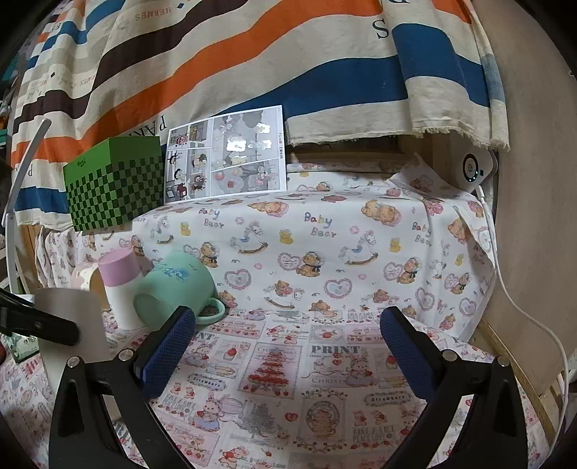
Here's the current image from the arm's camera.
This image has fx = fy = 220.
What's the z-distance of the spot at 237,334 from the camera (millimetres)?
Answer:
That's 258 mm.
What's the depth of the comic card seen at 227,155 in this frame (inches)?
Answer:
The camera is 13.7 in from the comic card seen at 227,155.
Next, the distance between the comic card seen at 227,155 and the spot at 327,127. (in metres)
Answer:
0.175 m
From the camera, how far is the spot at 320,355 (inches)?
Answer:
That's 8.6 in.
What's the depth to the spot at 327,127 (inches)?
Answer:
The camera is 10.6 in from the spot at 327,127.
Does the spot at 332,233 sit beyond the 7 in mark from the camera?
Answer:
yes
